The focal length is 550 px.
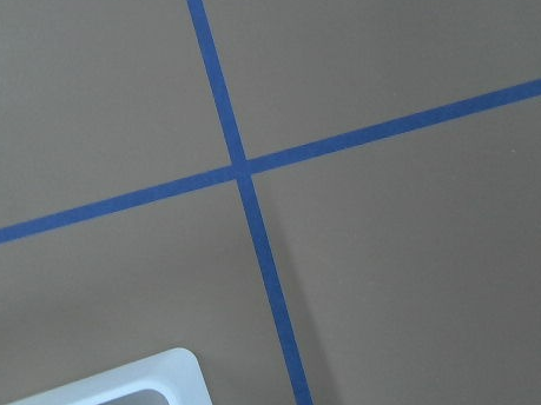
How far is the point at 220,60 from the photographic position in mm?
356

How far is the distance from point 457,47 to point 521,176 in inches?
3.54

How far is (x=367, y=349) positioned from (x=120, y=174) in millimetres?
194

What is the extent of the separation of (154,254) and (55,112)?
0.117 meters

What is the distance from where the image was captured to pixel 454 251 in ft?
1.158

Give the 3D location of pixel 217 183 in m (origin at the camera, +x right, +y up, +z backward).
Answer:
(-0.035, 0.013, -0.356)

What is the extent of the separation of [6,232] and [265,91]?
0.649 feet

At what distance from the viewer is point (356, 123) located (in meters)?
0.354

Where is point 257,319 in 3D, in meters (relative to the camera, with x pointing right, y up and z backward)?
(-0.009, -0.075, -0.356)

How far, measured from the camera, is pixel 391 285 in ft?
1.160

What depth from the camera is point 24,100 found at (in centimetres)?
35.9

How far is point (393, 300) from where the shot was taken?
35.4cm

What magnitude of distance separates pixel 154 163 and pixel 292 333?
0.142 metres

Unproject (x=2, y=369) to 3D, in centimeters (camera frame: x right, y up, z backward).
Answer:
(-17.9, -11.2, -35.9)

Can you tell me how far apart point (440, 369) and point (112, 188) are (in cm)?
23.8

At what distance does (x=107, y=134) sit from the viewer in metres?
0.358

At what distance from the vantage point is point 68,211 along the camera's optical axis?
358 millimetres

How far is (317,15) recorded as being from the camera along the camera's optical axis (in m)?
0.355
